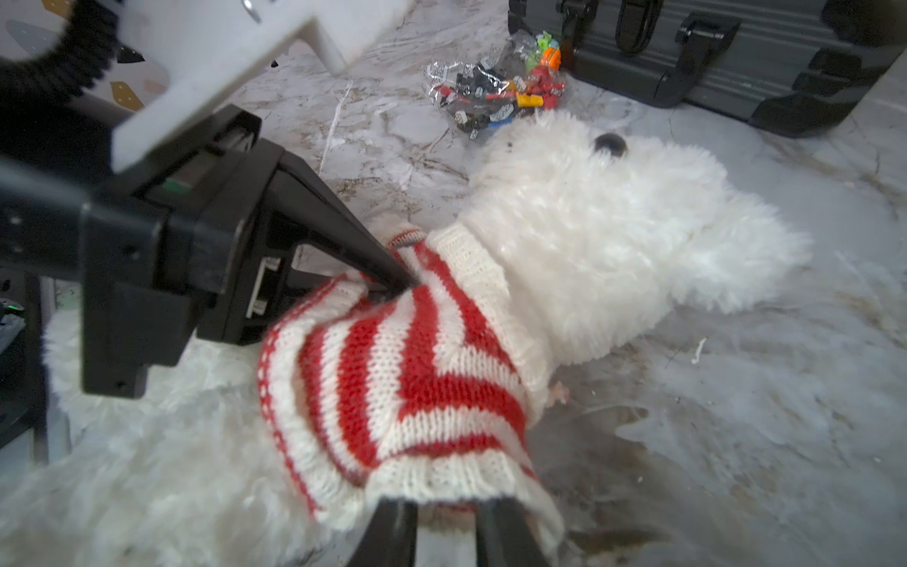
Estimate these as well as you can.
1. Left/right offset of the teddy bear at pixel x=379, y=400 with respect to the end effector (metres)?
0.019 m to the left.
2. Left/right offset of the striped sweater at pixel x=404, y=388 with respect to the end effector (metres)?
0.011 m to the left.
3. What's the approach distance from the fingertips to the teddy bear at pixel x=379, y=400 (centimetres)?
Approximately 0.8 cm.
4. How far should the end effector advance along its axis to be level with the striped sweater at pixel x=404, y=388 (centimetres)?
Approximately 0.9 cm.
